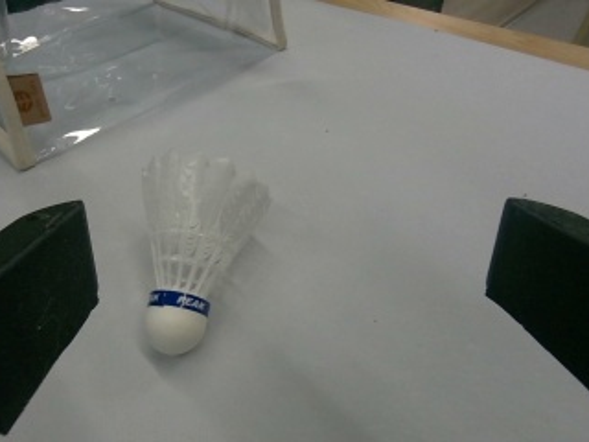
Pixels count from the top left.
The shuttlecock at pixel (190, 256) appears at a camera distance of 165 mm.
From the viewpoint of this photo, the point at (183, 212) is 167 mm away.
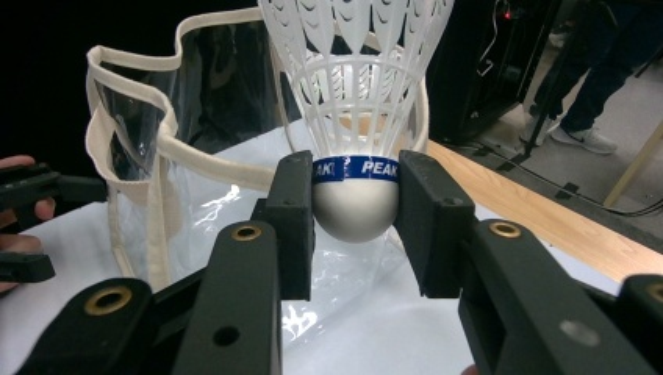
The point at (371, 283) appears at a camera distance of 332 mm.
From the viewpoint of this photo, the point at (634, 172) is 1324 mm away.
